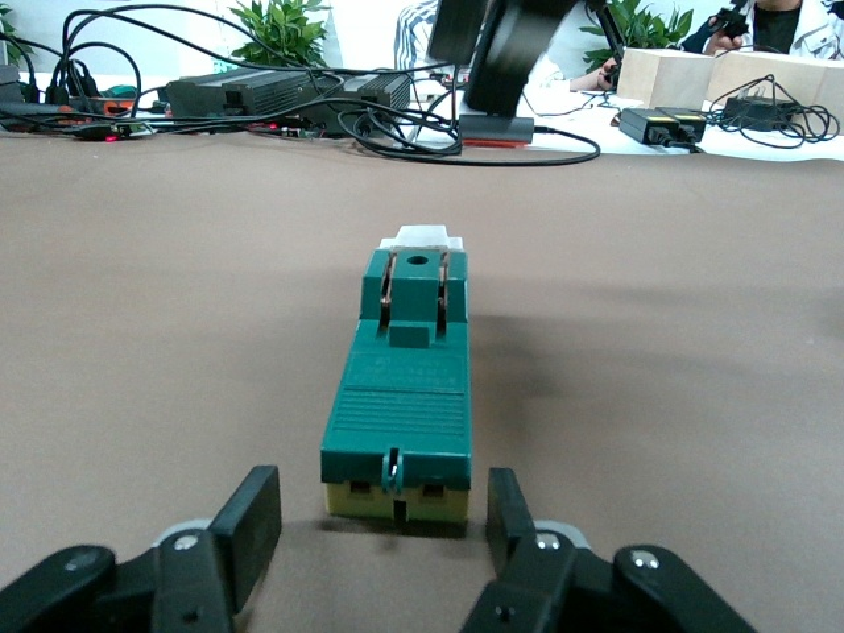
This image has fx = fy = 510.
distance camera to the switch at [402, 397] (mm) = 162
the switch at [402, 397] grip opening (mm) = 43
